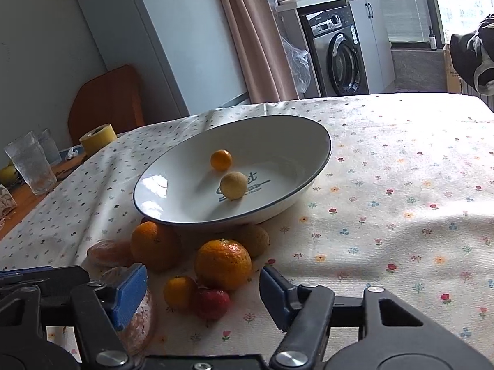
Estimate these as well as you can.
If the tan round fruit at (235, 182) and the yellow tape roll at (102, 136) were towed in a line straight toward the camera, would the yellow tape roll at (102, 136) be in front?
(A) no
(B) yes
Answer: (A)
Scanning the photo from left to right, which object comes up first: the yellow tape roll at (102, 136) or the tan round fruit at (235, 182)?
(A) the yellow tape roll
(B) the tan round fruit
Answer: (A)
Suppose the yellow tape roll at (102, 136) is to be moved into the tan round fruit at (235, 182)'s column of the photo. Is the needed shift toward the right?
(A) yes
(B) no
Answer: (A)
